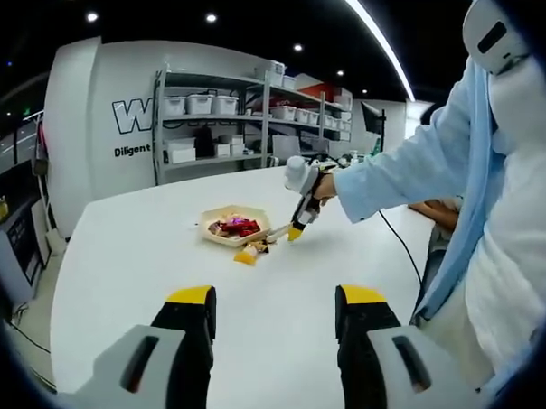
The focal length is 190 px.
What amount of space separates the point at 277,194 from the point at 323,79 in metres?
4.639

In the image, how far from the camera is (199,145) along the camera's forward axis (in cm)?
244.0

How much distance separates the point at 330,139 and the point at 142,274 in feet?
15.547

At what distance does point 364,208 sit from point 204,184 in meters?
0.857

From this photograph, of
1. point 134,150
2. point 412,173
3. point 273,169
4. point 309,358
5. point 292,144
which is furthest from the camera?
point 292,144

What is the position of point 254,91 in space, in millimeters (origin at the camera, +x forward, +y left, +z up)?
(2915, 330, 1972)

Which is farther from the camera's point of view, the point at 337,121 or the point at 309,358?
the point at 337,121

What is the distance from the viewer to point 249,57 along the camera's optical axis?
264.4cm

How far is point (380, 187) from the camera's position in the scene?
348 mm

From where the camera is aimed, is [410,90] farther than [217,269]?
Yes

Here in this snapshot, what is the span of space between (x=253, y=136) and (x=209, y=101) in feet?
4.218

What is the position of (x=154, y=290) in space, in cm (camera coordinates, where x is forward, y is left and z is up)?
(29.2, 23.2, -16.7)

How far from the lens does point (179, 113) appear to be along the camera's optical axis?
72.47 inches

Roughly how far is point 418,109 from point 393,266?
567.8 centimetres

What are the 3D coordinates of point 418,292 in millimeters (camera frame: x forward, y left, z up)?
(291, -313, -191)

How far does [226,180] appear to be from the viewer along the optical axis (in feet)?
3.630

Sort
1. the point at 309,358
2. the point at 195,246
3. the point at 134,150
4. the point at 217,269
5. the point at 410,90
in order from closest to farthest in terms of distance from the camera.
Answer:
the point at 309,358, the point at 217,269, the point at 195,246, the point at 134,150, the point at 410,90

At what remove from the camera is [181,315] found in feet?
0.231

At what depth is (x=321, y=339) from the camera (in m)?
0.230

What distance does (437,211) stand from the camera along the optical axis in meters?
0.621

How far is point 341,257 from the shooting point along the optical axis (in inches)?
17.03

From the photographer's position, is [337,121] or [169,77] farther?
[337,121]

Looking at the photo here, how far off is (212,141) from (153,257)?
2552mm
